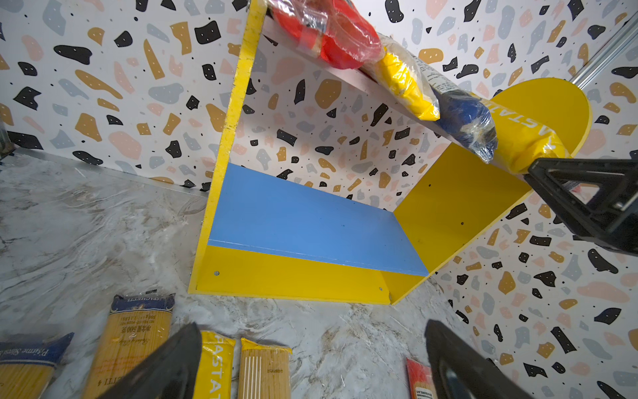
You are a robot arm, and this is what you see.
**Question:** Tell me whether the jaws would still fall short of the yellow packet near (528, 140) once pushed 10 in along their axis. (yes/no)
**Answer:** no

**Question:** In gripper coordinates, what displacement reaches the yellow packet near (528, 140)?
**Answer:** right 229 mm, up 44 mm, forward 178 mm

